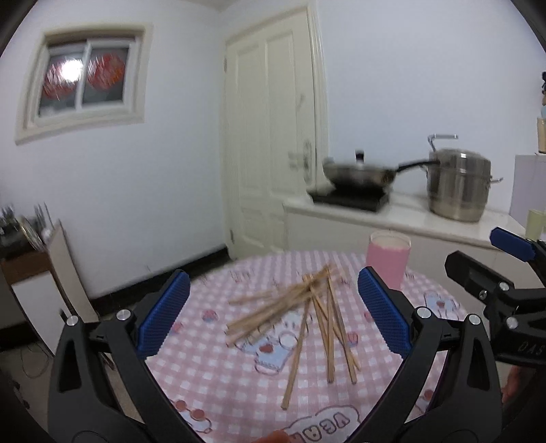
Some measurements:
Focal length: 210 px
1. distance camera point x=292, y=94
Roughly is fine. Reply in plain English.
Relative to the camera, point x=292, y=94 sits at a depth of 118 cm.
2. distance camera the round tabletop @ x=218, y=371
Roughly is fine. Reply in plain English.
Relative to the camera, the round tabletop @ x=218, y=371 sits at a depth of 21 cm.
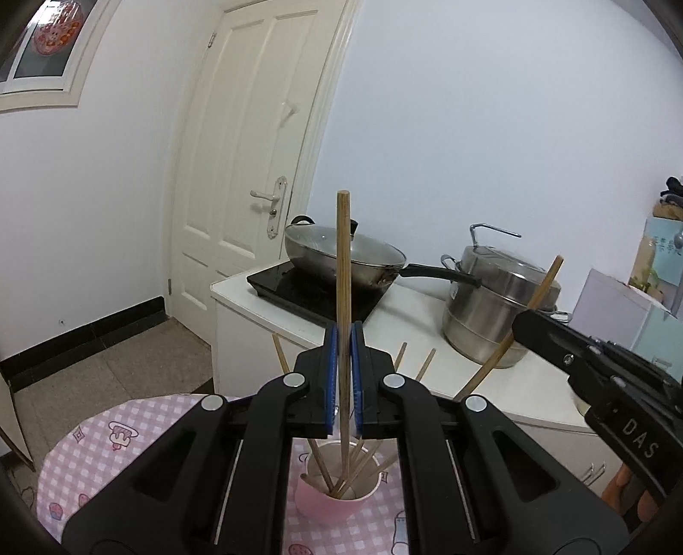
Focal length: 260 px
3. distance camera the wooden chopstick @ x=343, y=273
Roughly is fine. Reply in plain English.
Relative to the camera, the wooden chopstick @ x=343, y=273 sits at a depth of 10 cm.
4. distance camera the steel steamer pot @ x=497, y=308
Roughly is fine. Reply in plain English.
Relative to the camera, the steel steamer pot @ x=497, y=308 sits at a depth of 48 cm.
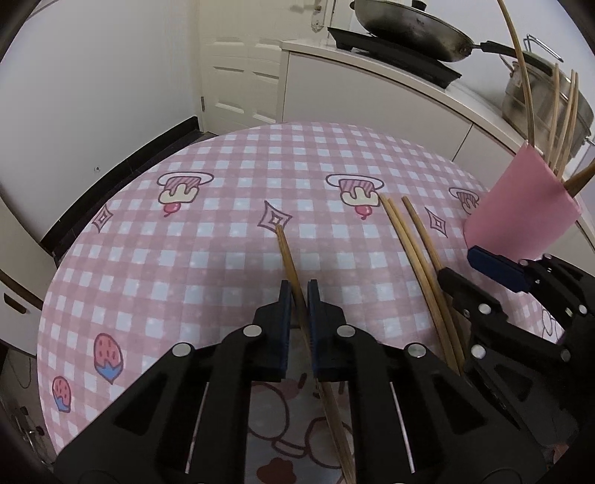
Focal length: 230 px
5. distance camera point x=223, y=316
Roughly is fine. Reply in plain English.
Relative to the camera, point x=223, y=316 sits at a depth of 12 cm.
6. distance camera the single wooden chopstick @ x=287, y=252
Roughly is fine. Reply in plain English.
Relative to the camera, the single wooden chopstick @ x=287, y=252 sits at a depth of 15 cm.
